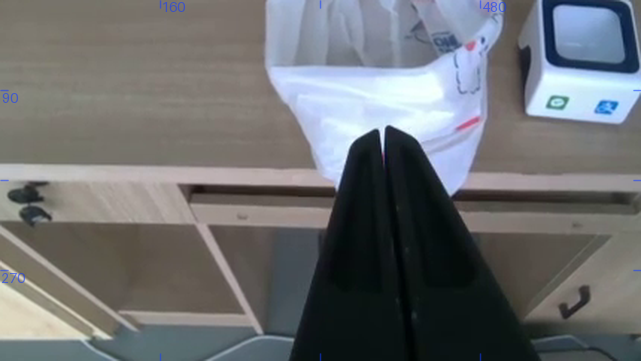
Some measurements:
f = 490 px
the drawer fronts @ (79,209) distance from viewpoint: 55.8 centimetres
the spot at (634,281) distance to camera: 70.8 centimetres
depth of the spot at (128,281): 102.6 centimetres
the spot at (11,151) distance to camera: 46.9 centimetres
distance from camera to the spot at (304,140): 47.0 centimetres
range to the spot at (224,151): 46.5 centimetres
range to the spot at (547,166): 44.8 centimetres
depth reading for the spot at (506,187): 46.3 centimetres
